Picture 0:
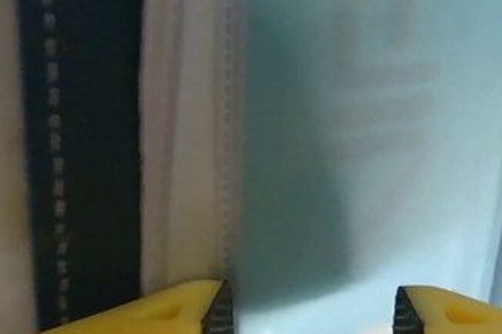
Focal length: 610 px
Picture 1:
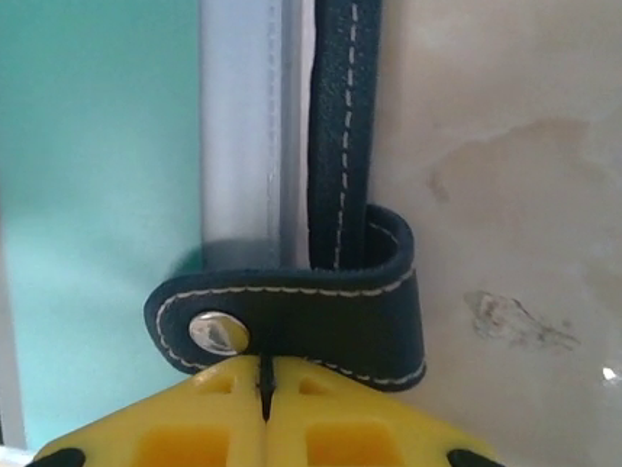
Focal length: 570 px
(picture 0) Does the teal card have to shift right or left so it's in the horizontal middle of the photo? left
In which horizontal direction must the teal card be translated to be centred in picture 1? right
